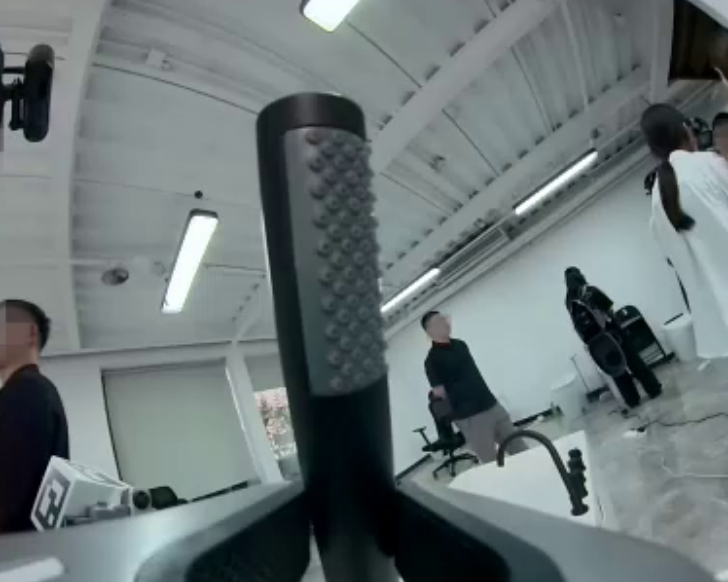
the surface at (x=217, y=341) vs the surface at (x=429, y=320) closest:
The surface at (x=429, y=320)
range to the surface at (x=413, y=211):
3.19 meters
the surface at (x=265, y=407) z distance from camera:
3.58 meters
